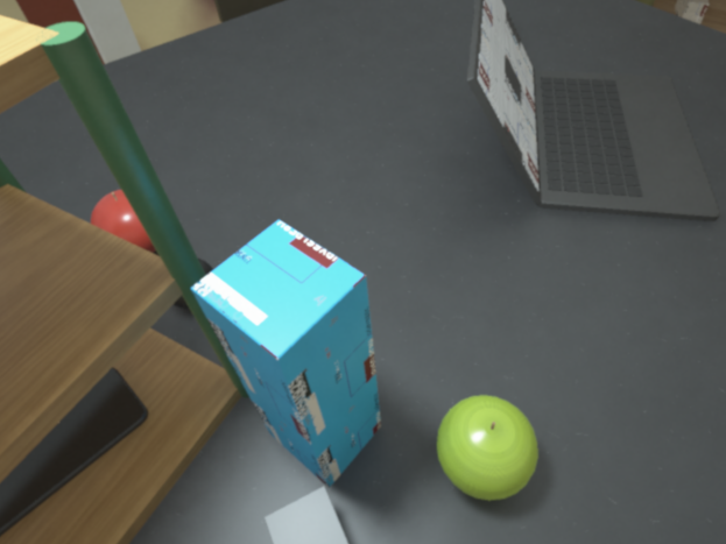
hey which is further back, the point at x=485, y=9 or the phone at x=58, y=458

point at x=485, y=9

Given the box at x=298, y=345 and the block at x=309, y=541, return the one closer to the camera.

box

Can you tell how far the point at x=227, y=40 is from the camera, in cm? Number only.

95.6

